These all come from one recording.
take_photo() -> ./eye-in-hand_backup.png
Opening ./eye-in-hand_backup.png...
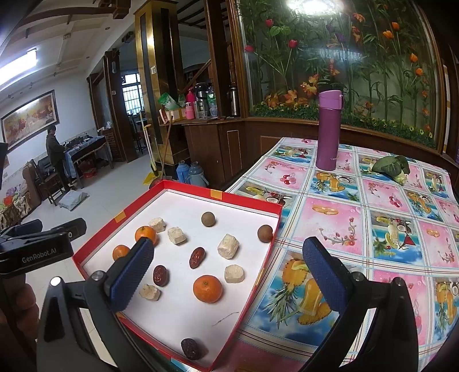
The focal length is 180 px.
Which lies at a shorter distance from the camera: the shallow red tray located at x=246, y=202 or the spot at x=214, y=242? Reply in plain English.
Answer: The spot at x=214, y=242 is in front.
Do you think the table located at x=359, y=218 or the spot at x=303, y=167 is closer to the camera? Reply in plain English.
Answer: The table located at x=359, y=218 is closer.
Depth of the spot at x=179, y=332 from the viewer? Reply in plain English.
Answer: Maybe 14.2 centimeters.
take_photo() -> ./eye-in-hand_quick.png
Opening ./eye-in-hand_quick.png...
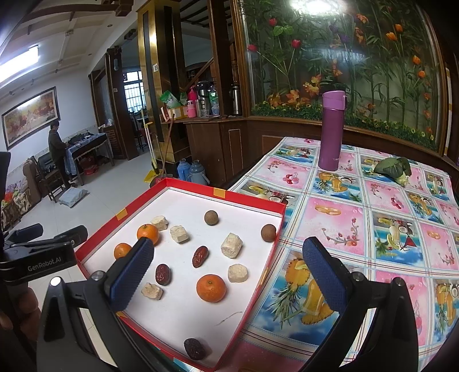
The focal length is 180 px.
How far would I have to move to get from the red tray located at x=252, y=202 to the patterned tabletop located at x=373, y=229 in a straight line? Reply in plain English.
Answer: I'd say 24.0 centimeters.
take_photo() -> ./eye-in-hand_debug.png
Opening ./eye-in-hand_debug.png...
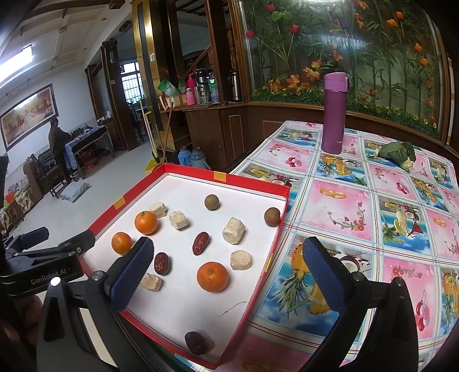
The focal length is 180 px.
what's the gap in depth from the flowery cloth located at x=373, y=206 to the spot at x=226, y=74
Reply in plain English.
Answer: Just about 114.8 centimeters.
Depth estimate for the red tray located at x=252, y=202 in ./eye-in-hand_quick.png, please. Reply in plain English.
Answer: That's 30.8 centimeters.
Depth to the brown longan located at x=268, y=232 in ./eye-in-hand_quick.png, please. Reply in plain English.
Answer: 24.7 centimeters or so.
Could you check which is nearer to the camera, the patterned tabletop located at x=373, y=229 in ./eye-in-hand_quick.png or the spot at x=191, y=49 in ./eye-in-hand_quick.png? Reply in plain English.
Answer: That's the patterned tabletop located at x=373, y=229 in ./eye-in-hand_quick.png.
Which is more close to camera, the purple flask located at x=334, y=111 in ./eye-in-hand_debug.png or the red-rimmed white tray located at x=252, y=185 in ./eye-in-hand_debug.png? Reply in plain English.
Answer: The red-rimmed white tray is closer to the camera.
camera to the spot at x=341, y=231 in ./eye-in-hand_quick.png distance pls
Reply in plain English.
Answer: Around 25.2 centimeters.
